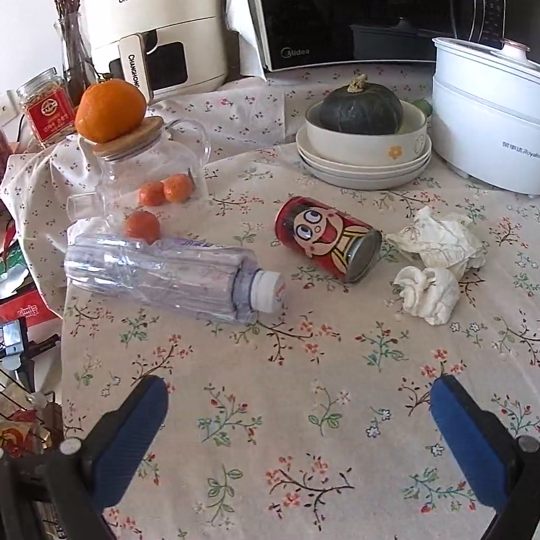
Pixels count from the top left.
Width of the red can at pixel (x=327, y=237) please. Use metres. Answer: Somewhere near 0.047 m.
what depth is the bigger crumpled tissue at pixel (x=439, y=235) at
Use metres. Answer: The bigger crumpled tissue at pixel (x=439, y=235) sits about 0.246 m away.
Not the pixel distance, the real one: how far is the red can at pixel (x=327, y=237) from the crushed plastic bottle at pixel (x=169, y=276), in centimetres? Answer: Approximately 13.4 cm.
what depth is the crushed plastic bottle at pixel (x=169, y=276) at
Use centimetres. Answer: 24.6 cm, roughly.
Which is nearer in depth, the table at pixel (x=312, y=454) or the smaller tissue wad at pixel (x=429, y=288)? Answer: I'd say the table.
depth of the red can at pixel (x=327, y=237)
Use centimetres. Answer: 24.7 cm.
